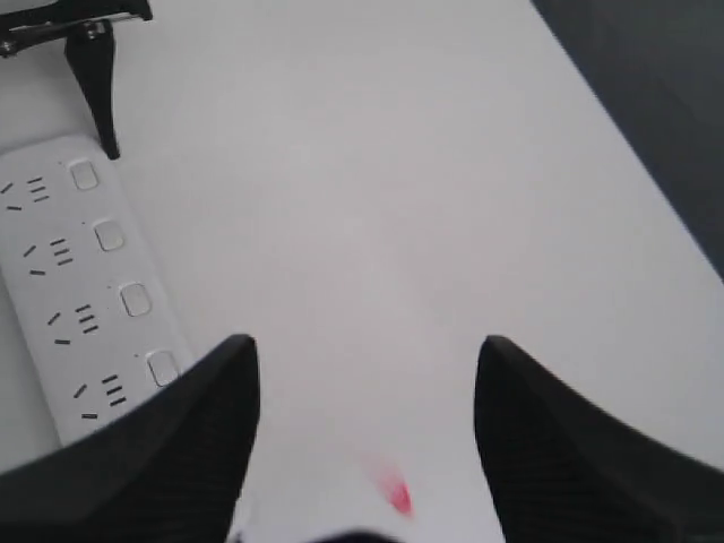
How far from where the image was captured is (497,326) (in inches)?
14.74

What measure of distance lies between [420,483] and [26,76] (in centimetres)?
36.7

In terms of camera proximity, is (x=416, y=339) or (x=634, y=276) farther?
(x=634, y=276)

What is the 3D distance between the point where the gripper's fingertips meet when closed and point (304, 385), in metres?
0.224

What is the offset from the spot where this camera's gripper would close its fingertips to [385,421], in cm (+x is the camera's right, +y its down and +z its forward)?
(1.3, 7.1, 21.7)

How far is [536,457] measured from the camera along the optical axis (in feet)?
0.282

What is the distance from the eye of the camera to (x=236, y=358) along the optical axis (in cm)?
10.3

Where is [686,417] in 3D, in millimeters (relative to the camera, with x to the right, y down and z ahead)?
(217, 113, 376)

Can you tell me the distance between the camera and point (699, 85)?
647 millimetres

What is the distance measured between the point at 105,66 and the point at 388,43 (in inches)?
9.03

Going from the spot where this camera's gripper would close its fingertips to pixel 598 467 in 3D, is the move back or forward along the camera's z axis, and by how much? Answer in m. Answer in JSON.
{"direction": "back", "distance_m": 0.052}

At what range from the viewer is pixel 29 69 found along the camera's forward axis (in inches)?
15.02

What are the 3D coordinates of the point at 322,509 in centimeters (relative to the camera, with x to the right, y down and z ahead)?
(-2.1, 14.5, 31.2)

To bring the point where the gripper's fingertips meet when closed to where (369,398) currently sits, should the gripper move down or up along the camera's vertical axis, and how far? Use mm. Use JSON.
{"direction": "down", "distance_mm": 58}

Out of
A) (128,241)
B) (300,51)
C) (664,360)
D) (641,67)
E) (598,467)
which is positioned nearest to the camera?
(598,467)

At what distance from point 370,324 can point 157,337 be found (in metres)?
0.128

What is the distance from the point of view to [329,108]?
417mm

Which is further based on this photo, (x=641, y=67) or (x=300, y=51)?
(x=641, y=67)

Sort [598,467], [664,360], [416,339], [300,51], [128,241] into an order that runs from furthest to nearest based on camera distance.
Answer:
[300,51] → [664,360] → [416,339] → [128,241] → [598,467]

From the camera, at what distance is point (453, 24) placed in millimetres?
473

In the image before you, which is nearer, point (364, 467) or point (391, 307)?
point (364, 467)

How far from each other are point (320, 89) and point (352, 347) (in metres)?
0.197

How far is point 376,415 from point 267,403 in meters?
0.065

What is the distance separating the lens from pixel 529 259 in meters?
0.399

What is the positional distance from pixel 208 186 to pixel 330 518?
0.716 ft

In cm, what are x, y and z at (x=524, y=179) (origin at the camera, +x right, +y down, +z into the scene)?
(12.4, -5.2, 42.4)

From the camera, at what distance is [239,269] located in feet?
1.163
